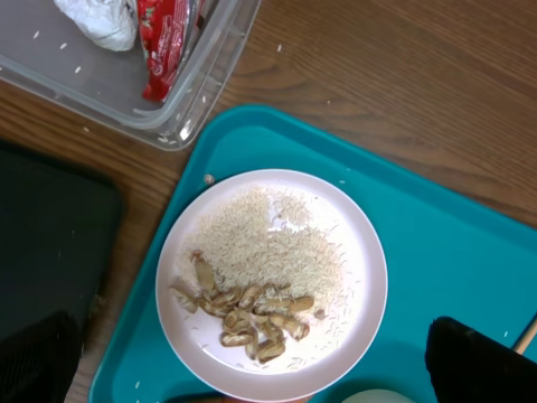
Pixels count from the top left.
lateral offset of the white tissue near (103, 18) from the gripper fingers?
Left: 4 inches.
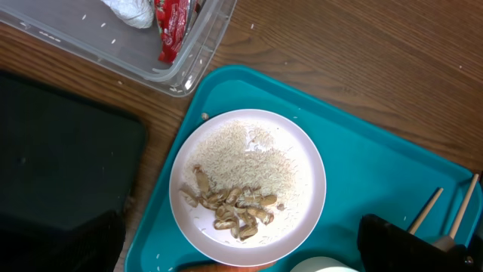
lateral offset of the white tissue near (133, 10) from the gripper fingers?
Left: 4 inches.
